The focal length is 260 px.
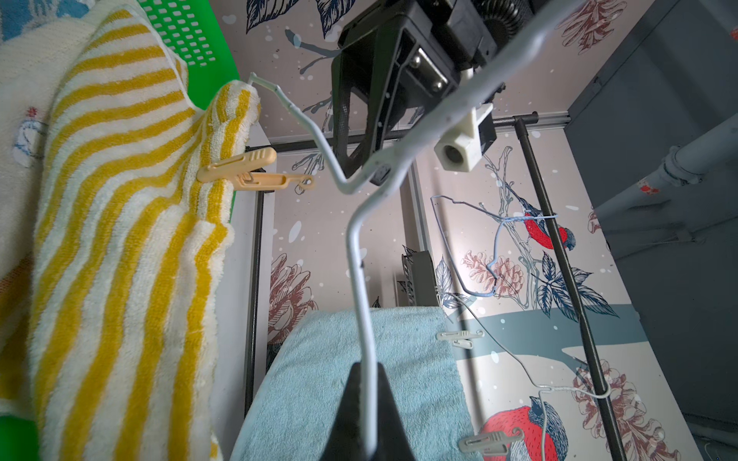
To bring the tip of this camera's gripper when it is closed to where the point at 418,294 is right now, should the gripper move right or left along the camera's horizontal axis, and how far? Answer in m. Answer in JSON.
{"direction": "right", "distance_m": 0.105}

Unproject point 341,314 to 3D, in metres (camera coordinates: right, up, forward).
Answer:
(-0.047, -0.153, 0.490)

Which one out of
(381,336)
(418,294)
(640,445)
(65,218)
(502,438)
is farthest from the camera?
(640,445)

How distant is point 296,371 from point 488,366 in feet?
1.57

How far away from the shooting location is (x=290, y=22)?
1.782 feet

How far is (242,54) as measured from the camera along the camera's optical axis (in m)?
0.59

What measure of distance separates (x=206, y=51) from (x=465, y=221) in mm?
684

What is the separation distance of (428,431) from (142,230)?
1.244 feet

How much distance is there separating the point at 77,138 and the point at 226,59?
217mm

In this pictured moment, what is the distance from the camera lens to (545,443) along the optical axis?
1.887 ft

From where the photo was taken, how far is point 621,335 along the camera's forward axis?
2.141ft

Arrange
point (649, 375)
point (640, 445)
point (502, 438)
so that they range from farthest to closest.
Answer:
1. point (649, 375)
2. point (640, 445)
3. point (502, 438)

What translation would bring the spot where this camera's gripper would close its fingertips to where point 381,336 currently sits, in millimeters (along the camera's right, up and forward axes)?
(25, -128, 359)

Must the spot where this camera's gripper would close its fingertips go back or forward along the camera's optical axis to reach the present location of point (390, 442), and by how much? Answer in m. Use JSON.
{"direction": "back", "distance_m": 0.034}

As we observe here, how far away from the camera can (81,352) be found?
0.449 feet

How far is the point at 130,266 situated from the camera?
0.15m

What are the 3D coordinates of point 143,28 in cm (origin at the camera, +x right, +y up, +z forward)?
(-19.1, 15.9, 22.1)

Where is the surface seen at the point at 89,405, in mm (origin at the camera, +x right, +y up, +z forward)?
(-141, -84, 131)

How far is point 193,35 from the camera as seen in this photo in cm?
29.6

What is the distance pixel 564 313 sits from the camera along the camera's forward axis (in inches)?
26.51

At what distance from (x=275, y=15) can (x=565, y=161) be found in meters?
0.89

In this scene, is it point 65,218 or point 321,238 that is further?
point 321,238

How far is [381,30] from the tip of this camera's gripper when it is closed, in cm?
15.7

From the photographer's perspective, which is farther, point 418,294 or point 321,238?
point 321,238

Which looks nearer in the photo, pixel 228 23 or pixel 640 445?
pixel 228 23

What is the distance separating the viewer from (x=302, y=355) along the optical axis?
434 millimetres
